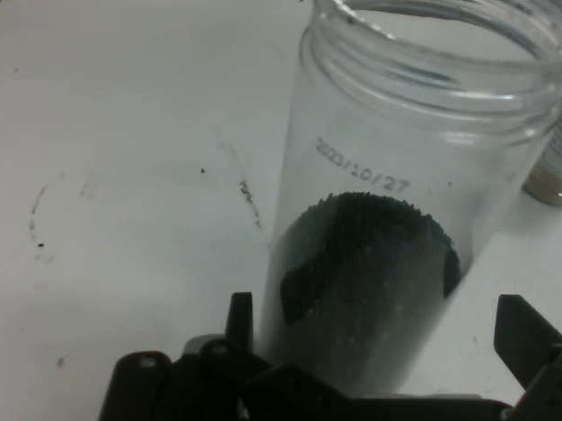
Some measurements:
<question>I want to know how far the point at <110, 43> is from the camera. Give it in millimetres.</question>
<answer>423</answer>
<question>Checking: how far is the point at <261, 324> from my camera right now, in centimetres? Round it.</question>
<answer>26</answer>
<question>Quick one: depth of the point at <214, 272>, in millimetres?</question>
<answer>283</answer>
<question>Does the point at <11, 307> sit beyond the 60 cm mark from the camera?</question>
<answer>No.</answer>
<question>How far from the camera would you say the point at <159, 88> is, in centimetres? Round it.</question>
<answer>39</answer>
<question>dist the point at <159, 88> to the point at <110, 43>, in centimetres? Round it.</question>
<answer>7</answer>
